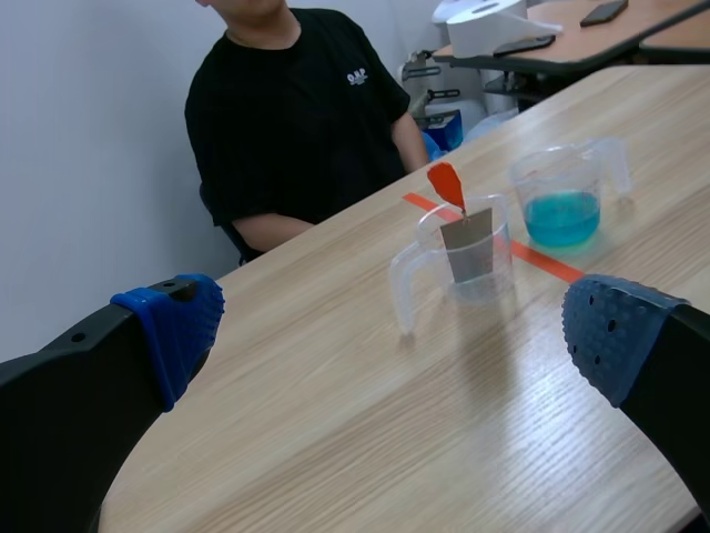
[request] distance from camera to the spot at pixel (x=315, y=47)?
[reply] about 847 millimetres
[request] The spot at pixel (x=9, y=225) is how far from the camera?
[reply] about 653 millimetres
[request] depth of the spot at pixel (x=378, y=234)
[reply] about 644 millimetres
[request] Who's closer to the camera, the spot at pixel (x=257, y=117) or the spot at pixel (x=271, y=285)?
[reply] the spot at pixel (x=271, y=285)
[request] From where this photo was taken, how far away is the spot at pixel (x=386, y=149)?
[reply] about 984 millimetres
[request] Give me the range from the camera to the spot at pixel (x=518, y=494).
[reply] about 294 millimetres
